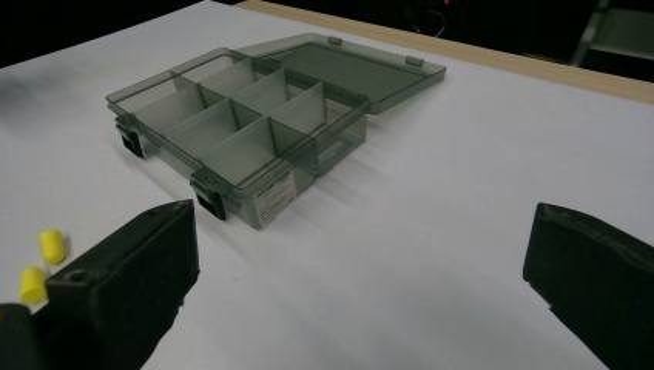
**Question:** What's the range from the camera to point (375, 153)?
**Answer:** 27.8 cm.

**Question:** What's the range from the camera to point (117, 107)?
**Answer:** 28.3 cm.

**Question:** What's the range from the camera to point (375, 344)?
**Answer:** 17.1 cm.

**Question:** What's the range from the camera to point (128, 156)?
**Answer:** 30.3 cm.

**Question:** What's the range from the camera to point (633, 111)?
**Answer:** 28.3 cm.

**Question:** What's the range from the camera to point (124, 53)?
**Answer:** 49.0 cm.

